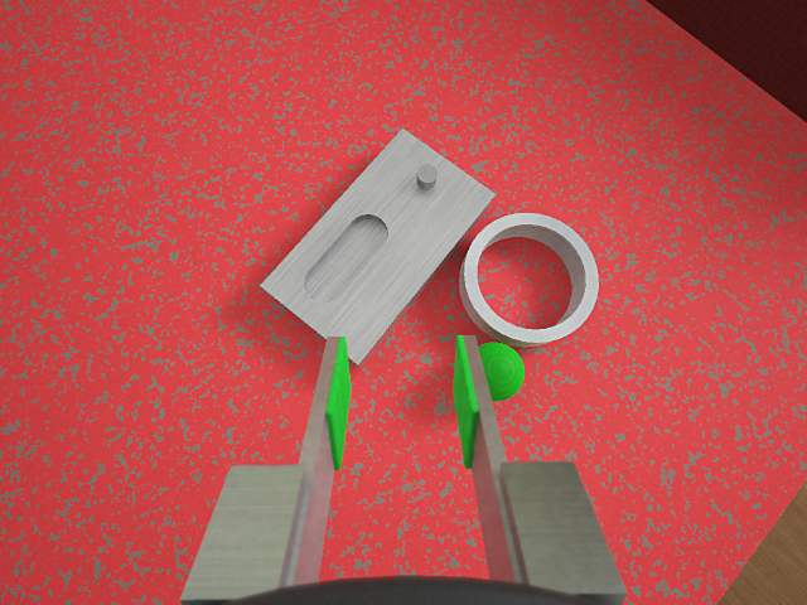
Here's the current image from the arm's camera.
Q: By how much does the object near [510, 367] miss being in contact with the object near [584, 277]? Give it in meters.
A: ~0.005 m.
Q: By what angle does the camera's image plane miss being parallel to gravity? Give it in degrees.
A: ~77°.
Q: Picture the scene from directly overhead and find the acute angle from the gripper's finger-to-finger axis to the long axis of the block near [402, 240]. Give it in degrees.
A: ~51°.
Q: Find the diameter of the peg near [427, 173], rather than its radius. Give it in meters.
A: ~0.014 m.
